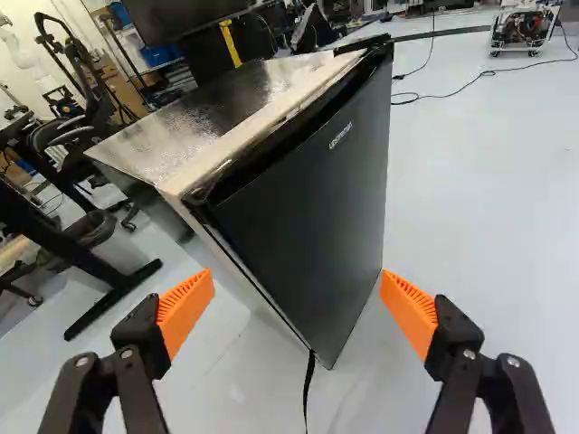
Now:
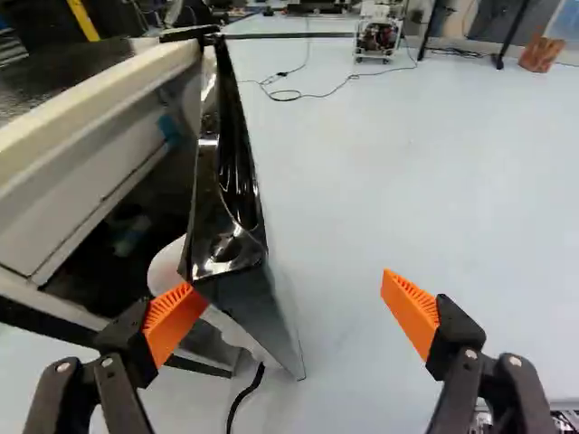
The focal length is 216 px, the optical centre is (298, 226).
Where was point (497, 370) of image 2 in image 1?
on the gripper
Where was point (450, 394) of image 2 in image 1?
on the gripper
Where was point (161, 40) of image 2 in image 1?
[335, 52]
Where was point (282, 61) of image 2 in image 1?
[401, 64]
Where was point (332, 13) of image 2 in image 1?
[461, 8]
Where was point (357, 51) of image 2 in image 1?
[494, 44]
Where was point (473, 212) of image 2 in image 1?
out of view
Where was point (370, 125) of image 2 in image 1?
[509, 127]
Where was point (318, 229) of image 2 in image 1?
[430, 239]
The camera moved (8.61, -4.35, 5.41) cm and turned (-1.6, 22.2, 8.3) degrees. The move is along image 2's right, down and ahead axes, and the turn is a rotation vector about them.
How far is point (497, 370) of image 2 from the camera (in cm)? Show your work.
Same point in image 1: it moves with the camera, so can't triangulate
Depth by eye ≈ 10.0 cm
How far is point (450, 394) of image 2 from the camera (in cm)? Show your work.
Same point in image 1: it moves with the camera, so can't triangulate
Depth by eye ≈ 8.6 cm
